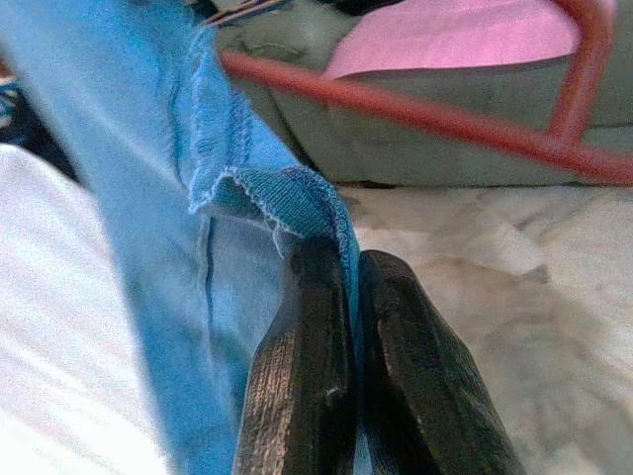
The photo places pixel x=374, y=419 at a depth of 6 centimeters.
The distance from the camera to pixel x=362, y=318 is 7 centimeters.
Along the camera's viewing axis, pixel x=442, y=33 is 86 centimeters out.
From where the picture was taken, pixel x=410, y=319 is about 7 centimeters away.
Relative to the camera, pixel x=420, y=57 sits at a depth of 82 centimeters.
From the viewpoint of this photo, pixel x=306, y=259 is 8 centimeters away.
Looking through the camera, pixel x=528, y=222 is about 98 centimeters away.
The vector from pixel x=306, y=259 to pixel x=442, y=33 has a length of 94 centimeters.
